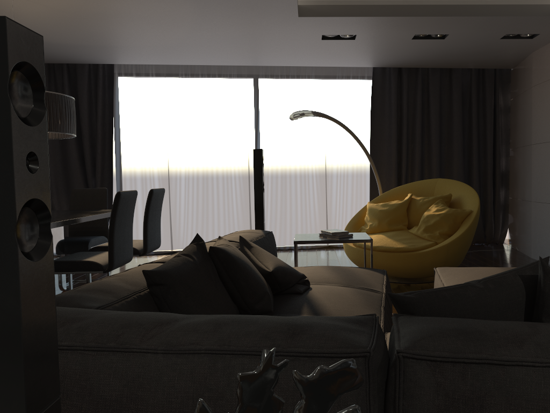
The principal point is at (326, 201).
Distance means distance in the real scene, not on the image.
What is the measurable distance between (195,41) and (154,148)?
2.02 m

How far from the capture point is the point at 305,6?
431 cm

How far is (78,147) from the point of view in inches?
245

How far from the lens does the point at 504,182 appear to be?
6879 mm

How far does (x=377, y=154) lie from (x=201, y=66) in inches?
107

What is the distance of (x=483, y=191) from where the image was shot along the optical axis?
6876 millimetres

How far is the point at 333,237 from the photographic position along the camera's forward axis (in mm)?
3700

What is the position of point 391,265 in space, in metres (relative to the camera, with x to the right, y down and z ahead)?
(0.61, 0.60, 4.46)

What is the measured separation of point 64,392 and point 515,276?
1.17 m

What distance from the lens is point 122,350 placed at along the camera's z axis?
1.06m

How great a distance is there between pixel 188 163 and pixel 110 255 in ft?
11.1

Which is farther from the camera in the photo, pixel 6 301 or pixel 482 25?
pixel 482 25

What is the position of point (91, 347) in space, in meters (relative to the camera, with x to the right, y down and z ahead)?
(-0.54, 0.33, 1.08)

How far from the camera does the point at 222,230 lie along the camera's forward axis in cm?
666

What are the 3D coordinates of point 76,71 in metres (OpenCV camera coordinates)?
(-3.24, -1.68, 6.10)

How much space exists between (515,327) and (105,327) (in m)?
0.96

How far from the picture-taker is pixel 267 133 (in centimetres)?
669

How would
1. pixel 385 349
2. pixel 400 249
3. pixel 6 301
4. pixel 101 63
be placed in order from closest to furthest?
1. pixel 6 301
2. pixel 385 349
3. pixel 400 249
4. pixel 101 63

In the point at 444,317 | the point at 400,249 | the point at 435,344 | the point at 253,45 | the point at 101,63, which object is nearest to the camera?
the point at 435,344

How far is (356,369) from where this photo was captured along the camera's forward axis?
0.59m

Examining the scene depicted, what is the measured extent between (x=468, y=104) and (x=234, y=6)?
3.94 m

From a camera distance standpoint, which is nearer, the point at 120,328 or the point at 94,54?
the point at 120,328

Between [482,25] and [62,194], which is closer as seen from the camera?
[482,25]
